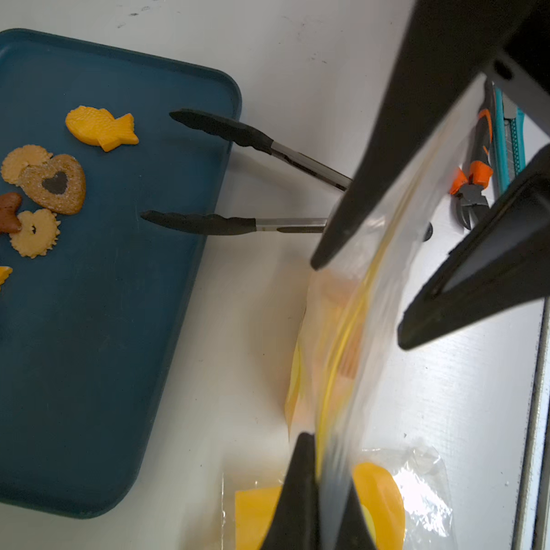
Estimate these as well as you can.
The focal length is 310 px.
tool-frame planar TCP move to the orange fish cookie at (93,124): left by 207mm, up by 75mm
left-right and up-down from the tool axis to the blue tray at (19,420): left by 238mm, down by 120mm
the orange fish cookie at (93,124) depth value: 281mm
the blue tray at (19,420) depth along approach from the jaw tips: 105mm
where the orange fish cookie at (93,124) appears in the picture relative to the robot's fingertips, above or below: above
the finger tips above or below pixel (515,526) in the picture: above
